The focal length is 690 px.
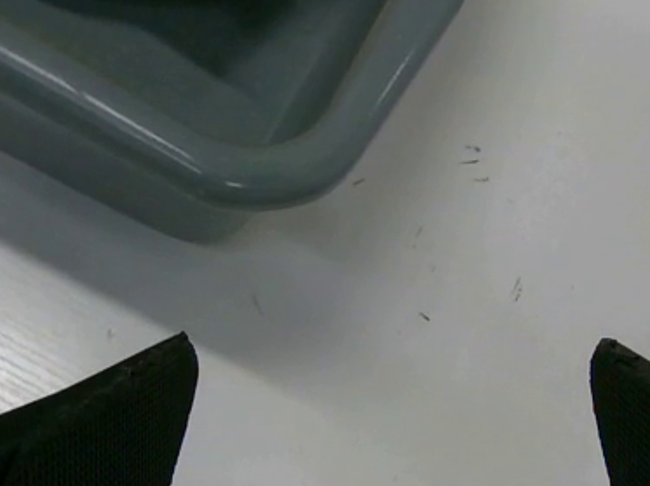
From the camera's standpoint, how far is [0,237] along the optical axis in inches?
13.45

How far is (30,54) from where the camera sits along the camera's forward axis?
0.730 feet

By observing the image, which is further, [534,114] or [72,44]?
[534,114]

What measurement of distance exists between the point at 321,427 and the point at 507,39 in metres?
0.307

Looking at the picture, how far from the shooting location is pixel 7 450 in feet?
0.298

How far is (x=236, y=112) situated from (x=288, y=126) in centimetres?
3.0

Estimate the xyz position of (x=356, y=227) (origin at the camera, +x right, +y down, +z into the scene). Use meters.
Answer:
(0.019, -0.009, 0.395)

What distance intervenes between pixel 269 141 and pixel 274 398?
5.52 inches

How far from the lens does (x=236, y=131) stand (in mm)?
389

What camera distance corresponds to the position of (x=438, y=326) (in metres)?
0.386

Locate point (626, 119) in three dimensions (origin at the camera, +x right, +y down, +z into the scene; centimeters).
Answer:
(22.5, -9.3, 49.0)

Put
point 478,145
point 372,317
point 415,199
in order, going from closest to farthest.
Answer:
1. point 372,317
2. point 415,199
3. point 478,145

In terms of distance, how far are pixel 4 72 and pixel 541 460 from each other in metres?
0.318

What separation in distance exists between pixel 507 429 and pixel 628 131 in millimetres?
251

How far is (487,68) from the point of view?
46.7cm

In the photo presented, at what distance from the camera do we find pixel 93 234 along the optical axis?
354mm

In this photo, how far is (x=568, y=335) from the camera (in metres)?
0.408

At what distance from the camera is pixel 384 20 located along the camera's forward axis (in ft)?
0.867

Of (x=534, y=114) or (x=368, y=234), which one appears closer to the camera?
(x=368, y=234)

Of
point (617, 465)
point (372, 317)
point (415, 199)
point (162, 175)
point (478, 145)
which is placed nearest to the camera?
point (617, 465)

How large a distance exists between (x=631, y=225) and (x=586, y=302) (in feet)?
0.250

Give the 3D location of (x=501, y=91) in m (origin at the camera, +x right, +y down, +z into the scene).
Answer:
(0.122, -0.105, 0.464)
